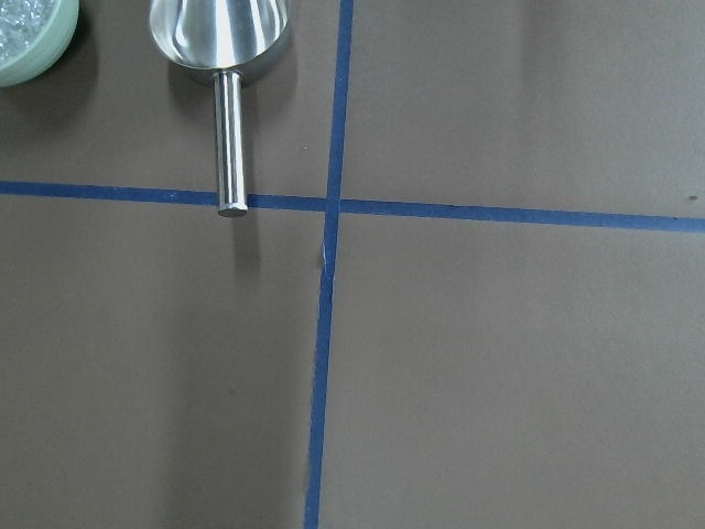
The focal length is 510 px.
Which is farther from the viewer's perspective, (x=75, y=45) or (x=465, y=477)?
(x=75, y=45)

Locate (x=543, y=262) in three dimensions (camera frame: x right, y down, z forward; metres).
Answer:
(0.136, 0.000, 0.364)

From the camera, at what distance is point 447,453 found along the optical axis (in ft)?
1.167

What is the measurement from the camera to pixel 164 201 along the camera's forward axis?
0.375 metres

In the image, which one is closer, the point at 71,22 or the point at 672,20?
the point at 71,22

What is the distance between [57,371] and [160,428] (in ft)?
0.280

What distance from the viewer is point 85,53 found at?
0.385 m

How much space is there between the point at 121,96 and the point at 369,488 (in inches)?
13.33

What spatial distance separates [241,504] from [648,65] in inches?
16.98

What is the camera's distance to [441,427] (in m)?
0.357

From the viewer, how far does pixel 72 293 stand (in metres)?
0.371

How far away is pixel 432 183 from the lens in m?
0.371

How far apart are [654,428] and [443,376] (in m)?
0.151

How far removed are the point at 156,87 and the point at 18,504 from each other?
31.8 centimetres

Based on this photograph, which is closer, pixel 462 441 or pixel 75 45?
pixel 462 441

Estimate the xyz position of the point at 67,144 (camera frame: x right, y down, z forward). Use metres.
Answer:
(-0.214, -0.088, 0.380)

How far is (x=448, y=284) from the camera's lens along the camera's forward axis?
36.5cm

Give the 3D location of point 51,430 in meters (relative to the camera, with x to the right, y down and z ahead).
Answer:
(-0.217, 0.120, 0.364)

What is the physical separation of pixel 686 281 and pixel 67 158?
459 millimetres

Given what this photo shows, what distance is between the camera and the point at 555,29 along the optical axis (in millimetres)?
377

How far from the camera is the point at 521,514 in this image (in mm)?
351
